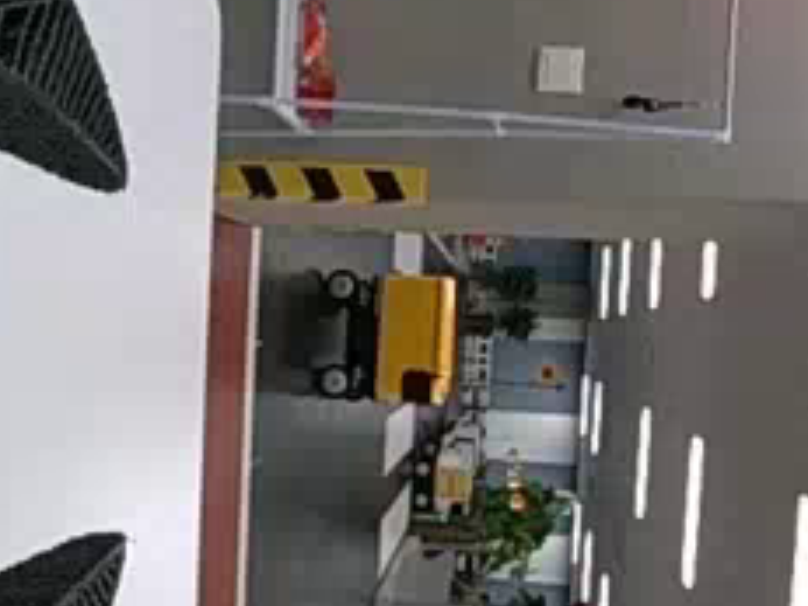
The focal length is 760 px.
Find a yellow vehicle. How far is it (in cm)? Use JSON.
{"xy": [393, 373], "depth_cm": 424.1}
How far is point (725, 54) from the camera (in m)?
2.045
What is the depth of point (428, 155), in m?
2.187
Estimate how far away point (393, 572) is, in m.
7.234
